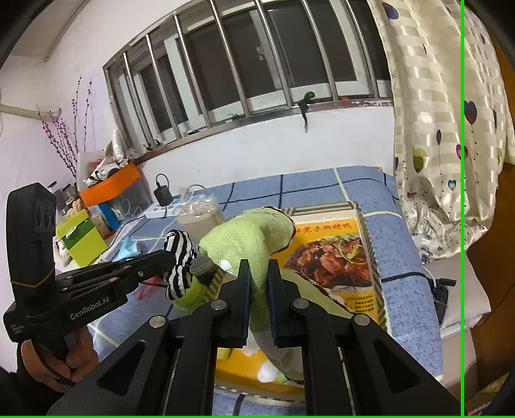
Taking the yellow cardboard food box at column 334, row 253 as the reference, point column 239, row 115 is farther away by 31.2 centimeters.
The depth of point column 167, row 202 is 63.9 centimeters.
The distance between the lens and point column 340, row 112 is 49.3 centimeters.
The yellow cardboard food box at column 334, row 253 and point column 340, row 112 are 43.7 centimeters apart.
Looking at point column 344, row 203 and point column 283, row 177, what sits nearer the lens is point column 344, row 203.
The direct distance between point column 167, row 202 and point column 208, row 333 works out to 65.3 centimeters.
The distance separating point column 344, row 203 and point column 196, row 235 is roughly 27.9 centimeters.
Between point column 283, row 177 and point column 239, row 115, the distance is 26.1 centimeters.
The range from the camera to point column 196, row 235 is 32.7 centimeters.
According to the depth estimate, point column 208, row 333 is 6.1 centimeters from the camera.
